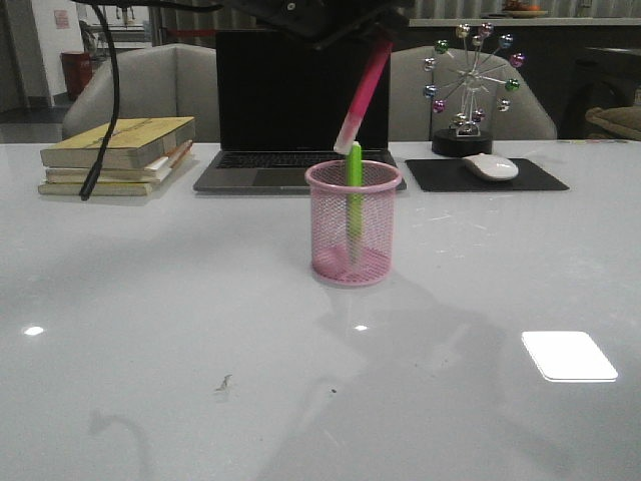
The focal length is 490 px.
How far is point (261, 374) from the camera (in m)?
0.356
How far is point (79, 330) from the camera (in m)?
0.406
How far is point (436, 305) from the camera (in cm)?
43.7
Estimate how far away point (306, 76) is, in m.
0.856
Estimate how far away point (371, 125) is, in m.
0.872
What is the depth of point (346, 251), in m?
0.446
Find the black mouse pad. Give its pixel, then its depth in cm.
(475, 172), 73.8 cm
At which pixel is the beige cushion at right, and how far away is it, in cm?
(626, 120), 156.2 cm
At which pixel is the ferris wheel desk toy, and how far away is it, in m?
(453, 87), 1.123 m
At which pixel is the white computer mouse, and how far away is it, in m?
(495, 167), 0.731 m
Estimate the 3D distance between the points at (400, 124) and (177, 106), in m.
0.560
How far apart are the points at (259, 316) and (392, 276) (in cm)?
13.8
